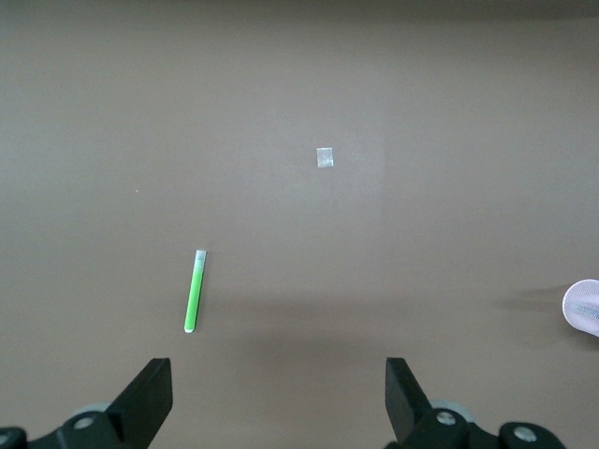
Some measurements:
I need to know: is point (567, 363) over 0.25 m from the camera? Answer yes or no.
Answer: Yes.
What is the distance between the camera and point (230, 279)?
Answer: 0.57 m.
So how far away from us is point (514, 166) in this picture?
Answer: 0.56 m.
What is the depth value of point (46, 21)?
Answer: 0.58 m.
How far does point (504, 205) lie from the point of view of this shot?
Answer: 0.56 m.
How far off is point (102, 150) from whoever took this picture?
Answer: 0.58 m.
